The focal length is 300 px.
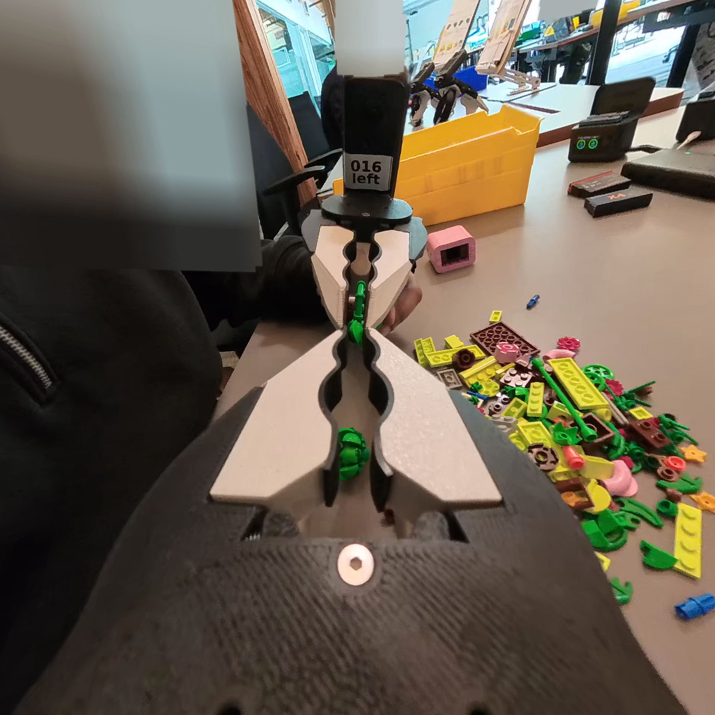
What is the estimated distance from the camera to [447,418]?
0.084 m

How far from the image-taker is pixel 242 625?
0.043 m

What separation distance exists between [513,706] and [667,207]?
1.620 ft

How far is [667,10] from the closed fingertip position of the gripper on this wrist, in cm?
334.7

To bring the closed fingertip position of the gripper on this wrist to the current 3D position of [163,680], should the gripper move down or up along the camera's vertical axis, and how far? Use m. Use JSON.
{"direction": "down", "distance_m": 0.056}

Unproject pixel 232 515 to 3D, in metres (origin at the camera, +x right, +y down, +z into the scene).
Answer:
(-0.025, 0.032, 0.060)

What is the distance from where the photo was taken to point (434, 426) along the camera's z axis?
0.081 metres

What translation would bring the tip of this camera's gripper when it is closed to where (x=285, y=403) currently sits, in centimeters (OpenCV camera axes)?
(-2.1, 2.8, -6.4)

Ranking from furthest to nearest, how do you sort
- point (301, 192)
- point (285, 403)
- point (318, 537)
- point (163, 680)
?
1. point (301, 192)
2. point (318, 537)
3. point (285, 403)
4. point (163, 680)

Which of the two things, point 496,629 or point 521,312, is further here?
point 521,312

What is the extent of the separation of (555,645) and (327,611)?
0.032 m

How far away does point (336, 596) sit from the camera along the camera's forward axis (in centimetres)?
4.6

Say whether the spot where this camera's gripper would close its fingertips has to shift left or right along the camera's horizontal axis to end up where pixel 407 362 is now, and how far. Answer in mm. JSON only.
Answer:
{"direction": "right", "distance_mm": 18}

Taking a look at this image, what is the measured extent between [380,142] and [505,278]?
193 mm

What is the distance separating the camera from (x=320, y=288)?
0.591 ft

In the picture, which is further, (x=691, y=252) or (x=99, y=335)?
(x=691, y=252)

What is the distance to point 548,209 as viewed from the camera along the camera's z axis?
1.354 ft

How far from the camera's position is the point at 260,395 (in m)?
0.092

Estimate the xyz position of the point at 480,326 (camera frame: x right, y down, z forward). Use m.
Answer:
(0.115, -0.029, 0.282)

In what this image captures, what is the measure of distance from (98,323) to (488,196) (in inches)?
19.35

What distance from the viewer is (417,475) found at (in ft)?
0.224

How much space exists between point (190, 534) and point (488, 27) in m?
7.168

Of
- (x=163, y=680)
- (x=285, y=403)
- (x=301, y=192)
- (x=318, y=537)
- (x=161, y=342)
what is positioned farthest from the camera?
(x=301, y=192)

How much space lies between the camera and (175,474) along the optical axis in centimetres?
6.8

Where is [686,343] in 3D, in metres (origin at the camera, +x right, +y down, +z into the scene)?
(0.231, -0.010, 0.211)

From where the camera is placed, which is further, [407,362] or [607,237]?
[607,237]

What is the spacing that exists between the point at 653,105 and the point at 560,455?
2.661ft
